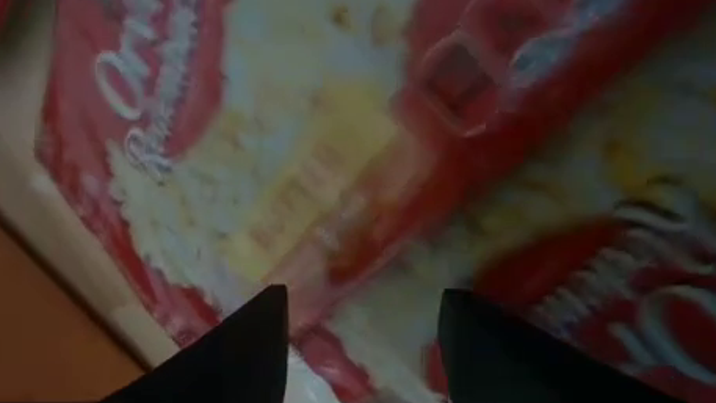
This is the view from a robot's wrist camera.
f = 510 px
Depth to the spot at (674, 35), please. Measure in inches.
The camera is 3.0 in from the spot at (674, 35).

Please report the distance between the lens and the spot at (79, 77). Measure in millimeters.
It's 139 mm away.

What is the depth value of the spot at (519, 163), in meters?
About 0.096 m.

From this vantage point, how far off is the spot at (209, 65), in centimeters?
It's about 11.6 cm away.

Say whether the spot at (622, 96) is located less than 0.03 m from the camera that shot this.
no

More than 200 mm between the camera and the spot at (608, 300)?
no

